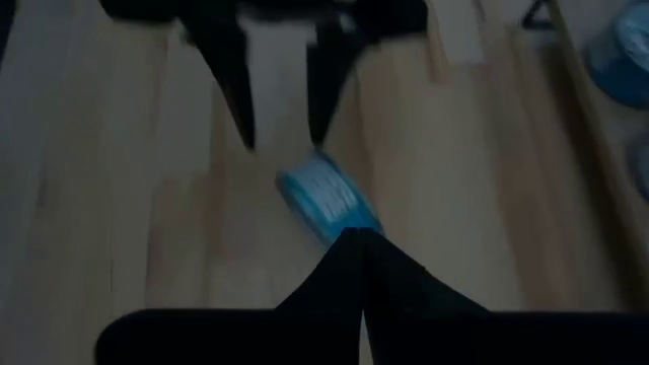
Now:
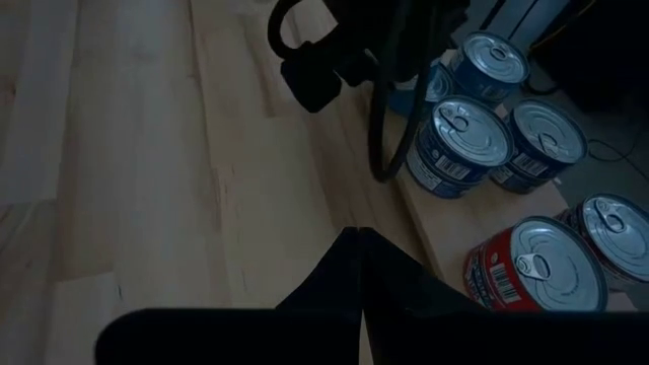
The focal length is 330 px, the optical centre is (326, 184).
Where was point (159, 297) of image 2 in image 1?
hidden
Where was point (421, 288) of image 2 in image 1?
on the gripper
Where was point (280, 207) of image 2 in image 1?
[444, 206]
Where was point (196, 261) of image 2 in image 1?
hidden
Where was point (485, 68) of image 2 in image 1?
out of view
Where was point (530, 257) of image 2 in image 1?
out of view
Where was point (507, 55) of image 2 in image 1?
out of view
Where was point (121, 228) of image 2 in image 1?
[271, 216]
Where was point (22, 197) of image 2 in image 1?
[177, 170]
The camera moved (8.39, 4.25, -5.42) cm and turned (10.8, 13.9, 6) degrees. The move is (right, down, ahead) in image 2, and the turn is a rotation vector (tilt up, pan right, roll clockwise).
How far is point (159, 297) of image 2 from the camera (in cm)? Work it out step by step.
In image 1: hidden, so can't triangulate
Estimated depth ≈ 27.6 cm
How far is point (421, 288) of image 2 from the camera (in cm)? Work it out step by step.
In image 1: it moves with the camera, so can't triangulate
Estimated depth ≈ 6.4 cm
